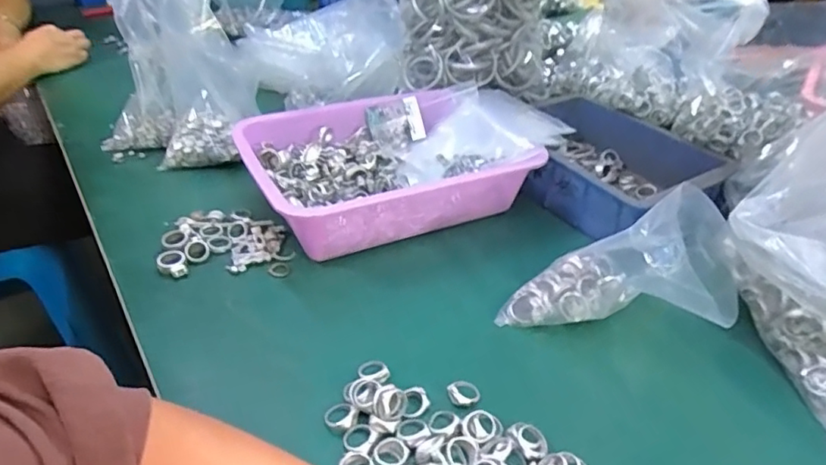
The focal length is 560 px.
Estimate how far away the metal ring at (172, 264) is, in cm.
53.4
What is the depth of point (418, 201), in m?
0.59
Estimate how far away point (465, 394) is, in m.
0.43
